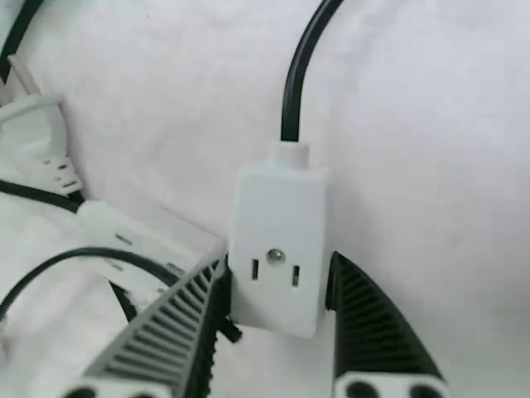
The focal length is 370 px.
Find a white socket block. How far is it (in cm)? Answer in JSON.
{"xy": [278, 248], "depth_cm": 10.5}
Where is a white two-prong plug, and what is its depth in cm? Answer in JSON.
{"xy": [31, 122], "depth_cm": 13.9}
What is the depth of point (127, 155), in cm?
14.7
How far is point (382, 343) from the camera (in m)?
0.084
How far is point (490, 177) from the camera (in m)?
0.124
